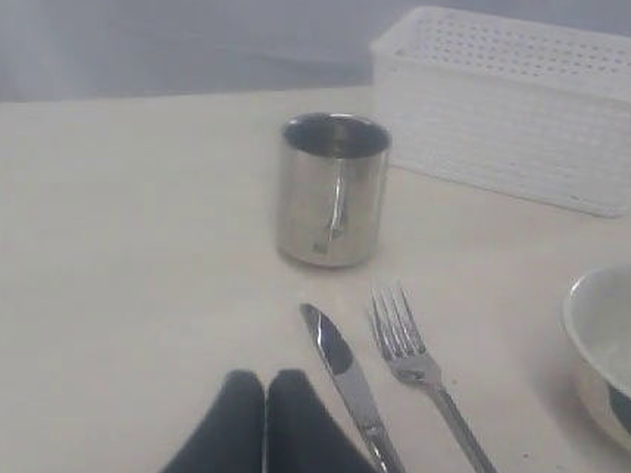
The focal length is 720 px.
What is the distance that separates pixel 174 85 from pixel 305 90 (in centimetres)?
13.0

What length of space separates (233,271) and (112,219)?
102mm

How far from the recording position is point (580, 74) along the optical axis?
2.125 ft

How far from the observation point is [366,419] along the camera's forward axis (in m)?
0.342

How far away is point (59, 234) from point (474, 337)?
0.267 m

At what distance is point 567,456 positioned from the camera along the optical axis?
0.338m

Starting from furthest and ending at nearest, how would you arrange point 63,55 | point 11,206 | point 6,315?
1. point 63,55
2. point 11,206
3. point 6,315

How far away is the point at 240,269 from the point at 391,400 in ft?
0.443

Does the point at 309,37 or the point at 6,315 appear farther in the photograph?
the point at 309,37

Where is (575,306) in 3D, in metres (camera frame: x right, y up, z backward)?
(0.122, -0.033, -0.350)

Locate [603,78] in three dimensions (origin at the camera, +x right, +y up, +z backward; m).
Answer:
(0.245, 0.135, -0.640)

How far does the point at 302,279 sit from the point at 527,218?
0.603 feet

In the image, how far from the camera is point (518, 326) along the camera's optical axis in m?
0.417

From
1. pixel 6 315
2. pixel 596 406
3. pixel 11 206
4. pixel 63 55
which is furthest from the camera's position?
pixel 63 55

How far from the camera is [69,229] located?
0.470 metres

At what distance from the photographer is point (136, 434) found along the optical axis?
0.329 meters

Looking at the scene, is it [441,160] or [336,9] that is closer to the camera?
[441,160]

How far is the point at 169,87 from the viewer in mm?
691

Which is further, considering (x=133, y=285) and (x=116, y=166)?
(x=116, y=166)

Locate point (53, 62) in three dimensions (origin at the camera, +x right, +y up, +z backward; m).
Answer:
(-0.236, 0.157, -0.643)

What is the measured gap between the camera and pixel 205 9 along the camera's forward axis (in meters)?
0.662

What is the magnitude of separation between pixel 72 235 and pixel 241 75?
0.997 ft

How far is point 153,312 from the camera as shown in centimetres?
40.4
